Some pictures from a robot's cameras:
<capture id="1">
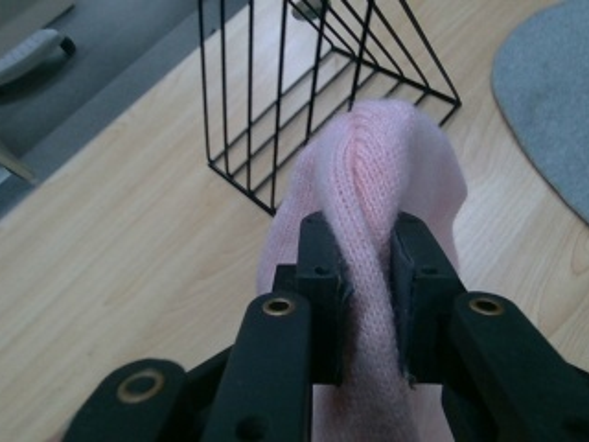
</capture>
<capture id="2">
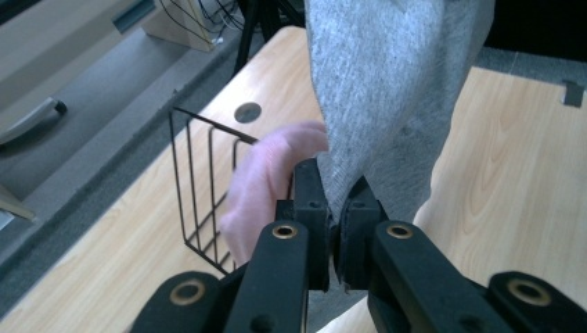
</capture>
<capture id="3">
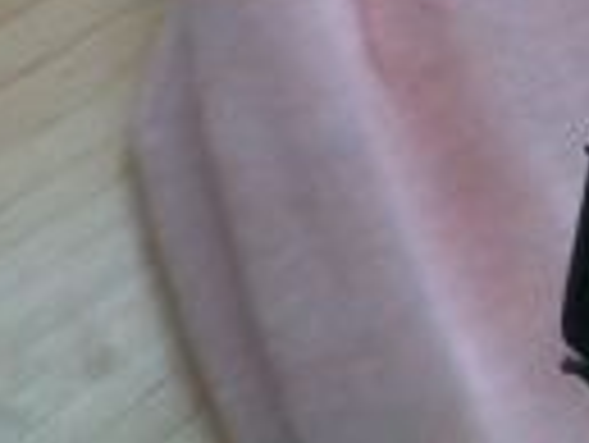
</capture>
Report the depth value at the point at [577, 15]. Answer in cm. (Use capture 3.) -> 20.4 cm
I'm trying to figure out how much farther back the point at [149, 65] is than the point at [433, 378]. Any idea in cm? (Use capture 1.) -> 142.1 cm
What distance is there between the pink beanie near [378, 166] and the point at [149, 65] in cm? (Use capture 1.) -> 160.9 cm
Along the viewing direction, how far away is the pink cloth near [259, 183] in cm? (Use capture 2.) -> 22.2 cm
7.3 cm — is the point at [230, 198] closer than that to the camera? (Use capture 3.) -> No
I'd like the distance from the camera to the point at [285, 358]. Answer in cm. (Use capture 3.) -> 16.4 cm
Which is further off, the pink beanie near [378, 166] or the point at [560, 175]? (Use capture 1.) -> The point at [560, 175]
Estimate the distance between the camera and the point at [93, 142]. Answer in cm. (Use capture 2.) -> 142.4 cm
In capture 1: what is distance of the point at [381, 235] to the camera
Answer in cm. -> 9.4 cm
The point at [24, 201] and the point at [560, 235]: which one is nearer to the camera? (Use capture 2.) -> The point at [560, 235]
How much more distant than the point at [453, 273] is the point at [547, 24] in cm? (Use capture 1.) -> 29.4 cm
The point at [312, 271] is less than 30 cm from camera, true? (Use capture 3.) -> Yes
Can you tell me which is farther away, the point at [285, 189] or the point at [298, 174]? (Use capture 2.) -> The point at [285, 189]
